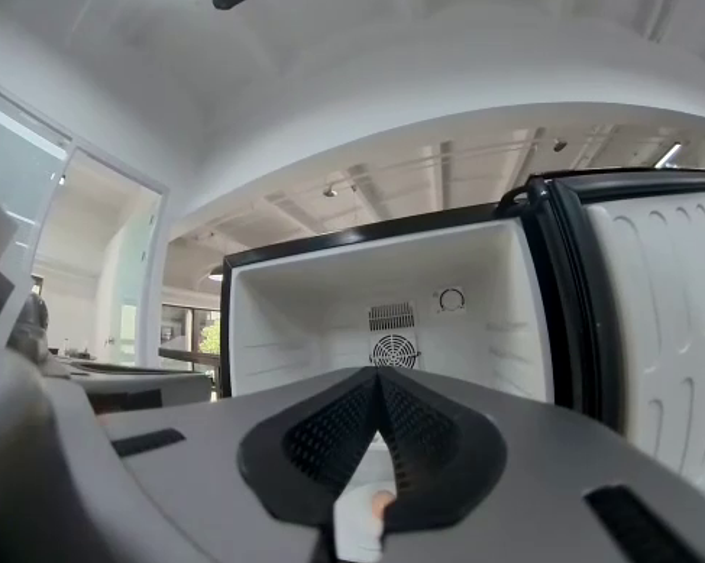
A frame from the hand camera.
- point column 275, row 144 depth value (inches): 54.2
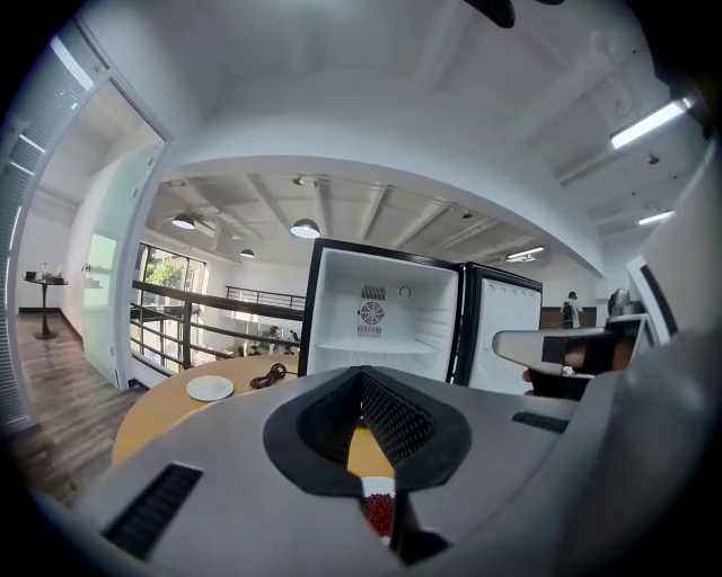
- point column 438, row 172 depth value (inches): 47.1
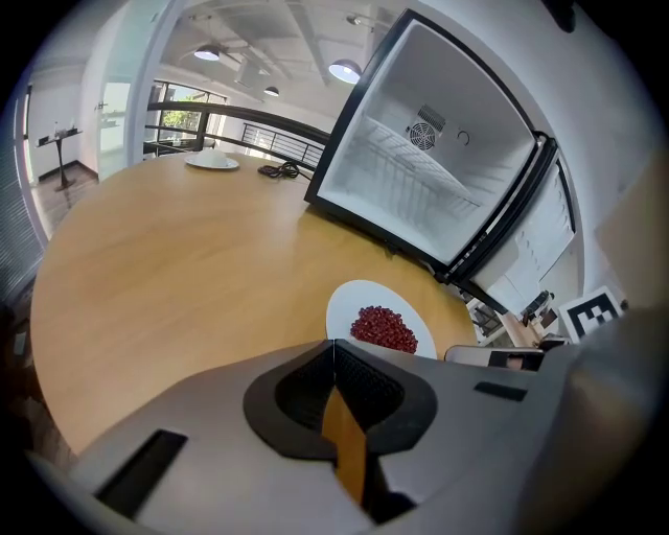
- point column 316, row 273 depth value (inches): 8.0
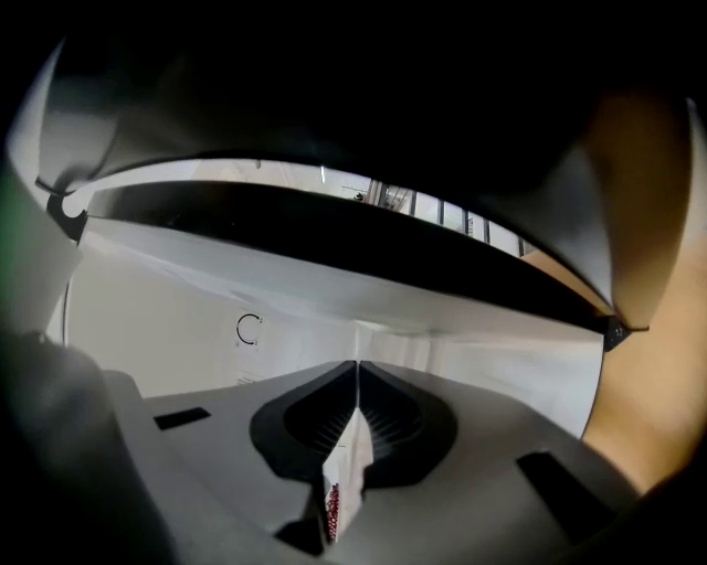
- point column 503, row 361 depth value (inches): 6.9
